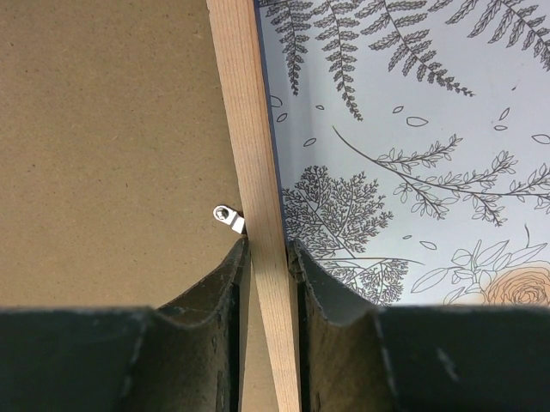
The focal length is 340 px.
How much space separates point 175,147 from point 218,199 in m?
0.029

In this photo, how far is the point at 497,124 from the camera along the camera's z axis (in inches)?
5.31

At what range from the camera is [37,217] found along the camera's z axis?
0.159 meters

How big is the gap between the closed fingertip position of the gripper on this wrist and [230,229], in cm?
2.1

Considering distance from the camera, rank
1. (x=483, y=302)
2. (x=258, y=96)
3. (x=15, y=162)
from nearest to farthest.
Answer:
(x=258, y=96), (x=15, y=162), (x=483, y=302)

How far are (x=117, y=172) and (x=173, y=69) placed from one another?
5.2 centimetres

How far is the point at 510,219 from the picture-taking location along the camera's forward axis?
151 millimetres

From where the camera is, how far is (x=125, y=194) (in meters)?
0.152

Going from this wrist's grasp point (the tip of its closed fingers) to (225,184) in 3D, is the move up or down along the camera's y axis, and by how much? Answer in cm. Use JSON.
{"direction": "up", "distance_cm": 2.7}

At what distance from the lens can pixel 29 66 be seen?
131mm

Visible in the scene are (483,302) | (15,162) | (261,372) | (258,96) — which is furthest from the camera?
(261,372)

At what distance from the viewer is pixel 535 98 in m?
0.130

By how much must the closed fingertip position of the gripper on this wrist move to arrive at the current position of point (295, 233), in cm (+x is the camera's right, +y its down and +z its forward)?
(1.2, -0.5, 1.0)

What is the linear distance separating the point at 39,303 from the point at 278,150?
15.4 cm

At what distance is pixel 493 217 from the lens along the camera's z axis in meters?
0.151

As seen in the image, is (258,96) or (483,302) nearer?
(258,96)

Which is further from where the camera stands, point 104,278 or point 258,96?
point 104,278

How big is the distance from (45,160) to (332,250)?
0.446ft

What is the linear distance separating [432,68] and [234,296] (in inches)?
4.41

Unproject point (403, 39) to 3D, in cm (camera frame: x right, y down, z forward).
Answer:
(4.8, -6.3, 12.4)

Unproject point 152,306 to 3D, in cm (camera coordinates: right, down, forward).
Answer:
(-6.6, 5.5, 18.4)

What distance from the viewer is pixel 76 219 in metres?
0.158

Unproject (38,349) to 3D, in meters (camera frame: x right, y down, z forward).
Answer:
(-0.022, 0.014, 0.032)

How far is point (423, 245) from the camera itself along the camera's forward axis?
15.9 cm

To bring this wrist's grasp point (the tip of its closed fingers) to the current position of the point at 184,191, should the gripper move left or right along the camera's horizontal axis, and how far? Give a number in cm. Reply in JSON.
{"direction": "left", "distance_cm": 3.8}

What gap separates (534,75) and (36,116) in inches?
7.82

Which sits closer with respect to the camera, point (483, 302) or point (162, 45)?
point (162, 45)
